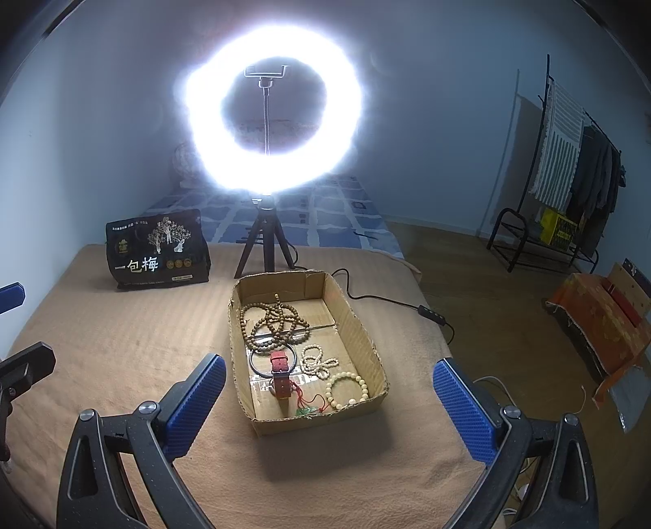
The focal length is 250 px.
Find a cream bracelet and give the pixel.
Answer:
(348, 391)

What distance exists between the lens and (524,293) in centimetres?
123.4

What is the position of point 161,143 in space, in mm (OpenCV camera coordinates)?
(-770, -646, 836)

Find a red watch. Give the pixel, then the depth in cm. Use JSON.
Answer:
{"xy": [282, 377], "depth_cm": 27.1}

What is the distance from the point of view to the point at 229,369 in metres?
0.331

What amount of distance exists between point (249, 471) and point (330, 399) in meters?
0.142

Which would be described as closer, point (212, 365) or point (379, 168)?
point (212, 365)

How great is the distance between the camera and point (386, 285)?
1.801ft

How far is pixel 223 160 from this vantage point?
0.344 meters

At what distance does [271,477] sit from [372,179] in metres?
1.730

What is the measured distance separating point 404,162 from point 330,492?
1793mm

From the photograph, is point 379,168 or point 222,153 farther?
point 379,168

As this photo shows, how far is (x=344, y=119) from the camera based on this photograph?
0.302m

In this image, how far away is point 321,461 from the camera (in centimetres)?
24.2

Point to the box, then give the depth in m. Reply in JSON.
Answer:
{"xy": [316, 420], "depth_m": 0.245}

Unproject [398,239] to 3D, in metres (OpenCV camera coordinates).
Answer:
(0.470, -0.285, 1.588)

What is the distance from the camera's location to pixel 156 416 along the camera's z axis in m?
0.060

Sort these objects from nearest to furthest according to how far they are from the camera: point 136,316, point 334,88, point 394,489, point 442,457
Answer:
1. point 394,489
2. point 442,457
3. point 334,88
4. point 136,316

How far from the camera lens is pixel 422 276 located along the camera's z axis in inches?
49.76

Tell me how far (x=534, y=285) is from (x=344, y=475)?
1823 mm
